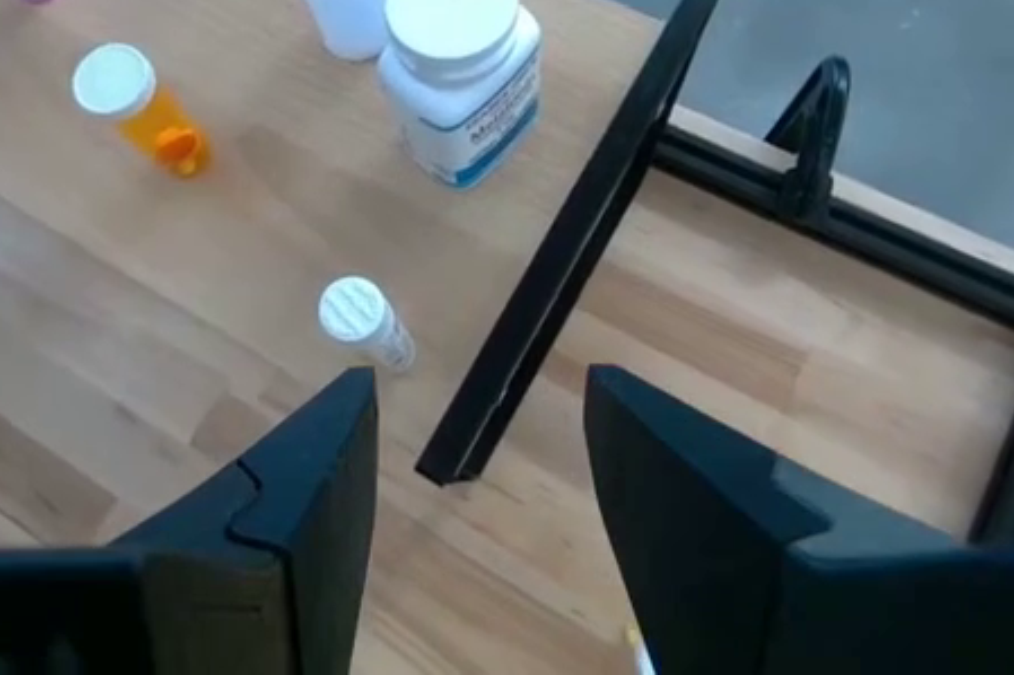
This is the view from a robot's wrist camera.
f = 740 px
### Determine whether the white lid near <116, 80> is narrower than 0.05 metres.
yes

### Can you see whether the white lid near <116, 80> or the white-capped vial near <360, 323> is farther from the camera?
the white lid

